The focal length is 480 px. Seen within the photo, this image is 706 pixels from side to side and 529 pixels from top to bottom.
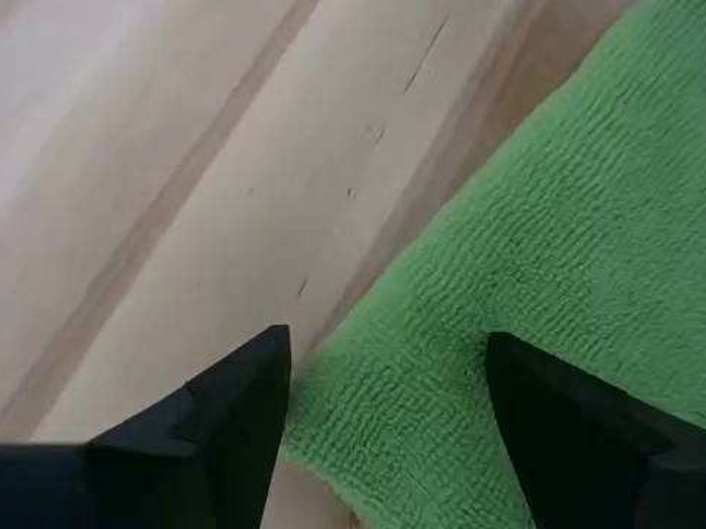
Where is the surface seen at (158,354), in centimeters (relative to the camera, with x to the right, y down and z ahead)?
(-5.1, 2.4, 12.4)

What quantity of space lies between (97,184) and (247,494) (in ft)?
0.32

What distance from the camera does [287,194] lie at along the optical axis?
13.0 cm

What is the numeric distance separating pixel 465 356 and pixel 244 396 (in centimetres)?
5.6

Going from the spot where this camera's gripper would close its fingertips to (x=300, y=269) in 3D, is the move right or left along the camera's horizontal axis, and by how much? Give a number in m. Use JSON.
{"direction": "left", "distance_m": 0.023}

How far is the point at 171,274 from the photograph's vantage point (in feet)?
0.42

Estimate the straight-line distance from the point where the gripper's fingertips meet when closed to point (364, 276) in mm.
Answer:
24

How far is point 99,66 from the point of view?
0.14m

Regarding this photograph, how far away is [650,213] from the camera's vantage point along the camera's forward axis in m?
0.12

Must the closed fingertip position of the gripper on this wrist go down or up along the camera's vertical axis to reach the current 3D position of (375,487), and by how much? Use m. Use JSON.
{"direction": "down", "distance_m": 0.030}

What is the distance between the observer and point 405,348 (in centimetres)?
10.6

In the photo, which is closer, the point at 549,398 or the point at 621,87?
the point at 549,398

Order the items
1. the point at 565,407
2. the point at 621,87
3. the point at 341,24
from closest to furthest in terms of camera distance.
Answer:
the point at 565,407 < the point at 621,87 < the point at 341,24

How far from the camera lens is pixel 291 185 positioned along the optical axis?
0.428 feet

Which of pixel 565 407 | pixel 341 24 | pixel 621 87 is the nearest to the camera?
pixel 565 407

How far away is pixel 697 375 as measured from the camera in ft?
0.37

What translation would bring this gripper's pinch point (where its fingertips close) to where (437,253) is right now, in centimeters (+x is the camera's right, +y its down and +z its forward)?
(1.0, -2.2, 0.0)

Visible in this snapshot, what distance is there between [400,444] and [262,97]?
0.324 feet

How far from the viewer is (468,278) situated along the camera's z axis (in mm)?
109

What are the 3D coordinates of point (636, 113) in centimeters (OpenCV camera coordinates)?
(6.8, -3.6, 11.5)

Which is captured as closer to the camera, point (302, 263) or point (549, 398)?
point (549, 398)

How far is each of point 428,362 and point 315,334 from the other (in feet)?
0.11

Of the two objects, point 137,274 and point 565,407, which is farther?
point 137,274

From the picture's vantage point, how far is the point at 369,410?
0.10 meters

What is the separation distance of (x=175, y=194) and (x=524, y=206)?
3.58 inches

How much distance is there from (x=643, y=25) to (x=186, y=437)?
136 mm

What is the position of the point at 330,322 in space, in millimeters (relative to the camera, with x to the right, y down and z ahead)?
(-6, 15, 125)
